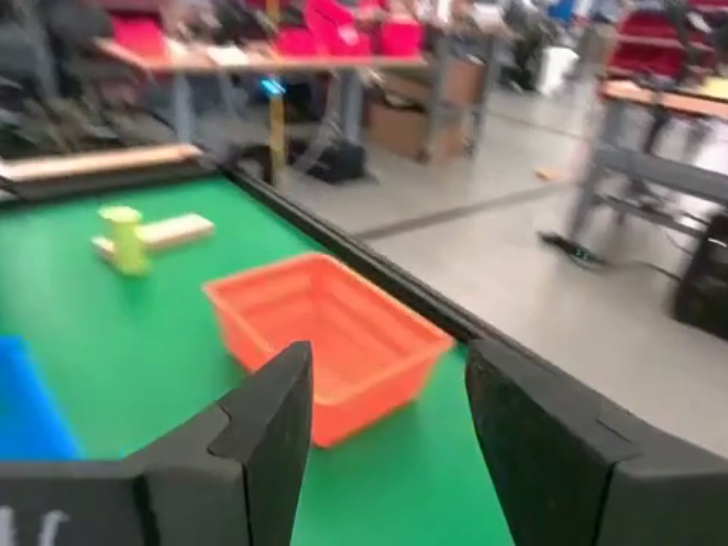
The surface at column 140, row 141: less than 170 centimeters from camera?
no

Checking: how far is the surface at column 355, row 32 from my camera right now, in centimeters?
250.0 centimeters

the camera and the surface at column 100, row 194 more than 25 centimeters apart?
yes

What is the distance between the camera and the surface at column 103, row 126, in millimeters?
3208 millimeters

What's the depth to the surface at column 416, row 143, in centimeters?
349.9 centimeters

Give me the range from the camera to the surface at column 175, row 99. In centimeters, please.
245.1 centimeters

